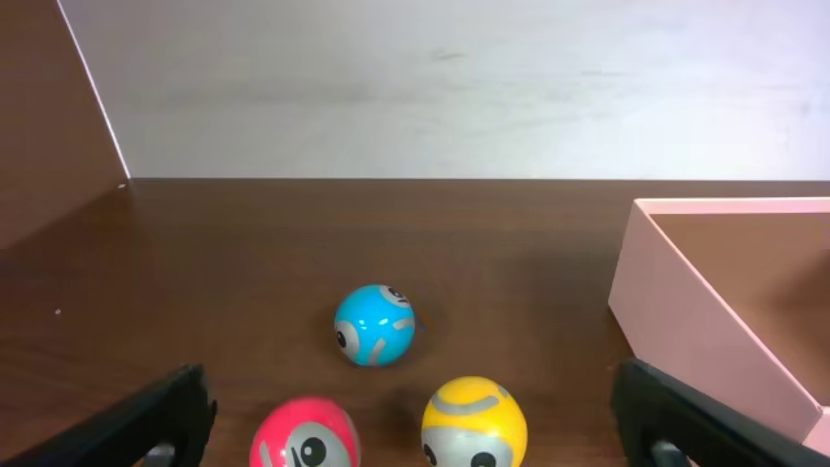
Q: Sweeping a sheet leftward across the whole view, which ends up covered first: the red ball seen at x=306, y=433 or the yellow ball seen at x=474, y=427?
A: The yellow ball.
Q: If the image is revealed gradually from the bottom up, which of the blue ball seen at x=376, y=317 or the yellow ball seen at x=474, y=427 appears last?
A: The blue ball.
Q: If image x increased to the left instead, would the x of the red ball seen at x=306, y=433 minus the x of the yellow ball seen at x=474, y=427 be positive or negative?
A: Positive.
